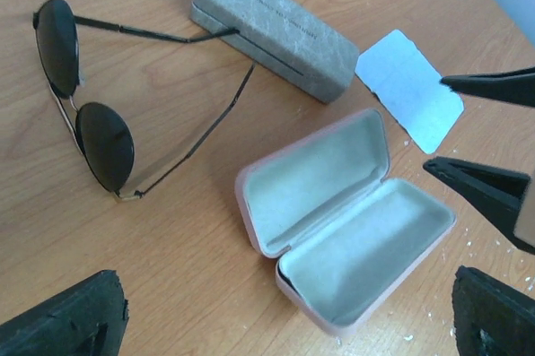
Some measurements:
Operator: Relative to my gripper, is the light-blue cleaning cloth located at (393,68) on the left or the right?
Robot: right
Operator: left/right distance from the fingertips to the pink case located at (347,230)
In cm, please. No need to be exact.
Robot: 5 right
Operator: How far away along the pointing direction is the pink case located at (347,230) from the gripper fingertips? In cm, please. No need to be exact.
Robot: 17
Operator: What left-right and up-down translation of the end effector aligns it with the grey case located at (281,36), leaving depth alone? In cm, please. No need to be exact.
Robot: 0 left, 4 up
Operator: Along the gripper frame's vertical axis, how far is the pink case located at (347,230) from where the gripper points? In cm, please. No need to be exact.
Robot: 10 down
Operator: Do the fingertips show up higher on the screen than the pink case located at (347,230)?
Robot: no
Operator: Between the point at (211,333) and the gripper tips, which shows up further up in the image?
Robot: the gripper tips
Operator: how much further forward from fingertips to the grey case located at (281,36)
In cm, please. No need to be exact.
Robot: 26
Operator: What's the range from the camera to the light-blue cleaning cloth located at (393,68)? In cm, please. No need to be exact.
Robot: 43
